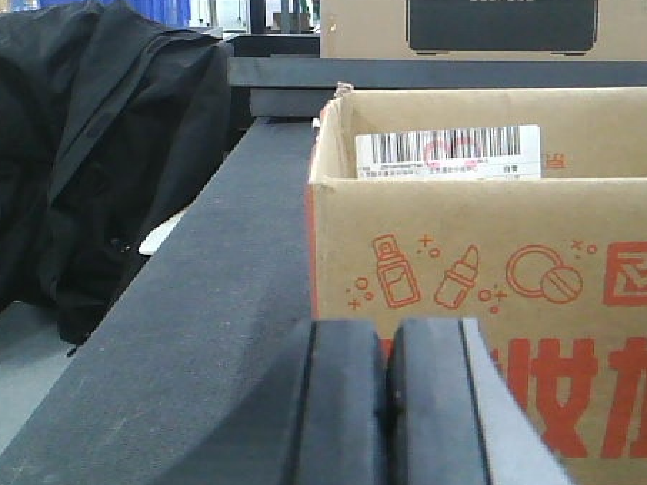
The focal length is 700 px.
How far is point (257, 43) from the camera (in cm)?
103.8
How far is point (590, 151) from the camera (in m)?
0.380
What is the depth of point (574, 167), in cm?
38.2
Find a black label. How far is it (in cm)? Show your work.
Position in the image: (503, 24)
Edge pixels: (407, 22), (596, 22)
Apparent size = 596 − 407 = 189 px
Actual size ≈ 24.5 cm
Distance from the camera = focal length × actual size / apparent size = 700 × 24.5 / 189 = 90.7 cm
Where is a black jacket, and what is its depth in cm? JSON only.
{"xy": [62, 153], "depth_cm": 102.4}
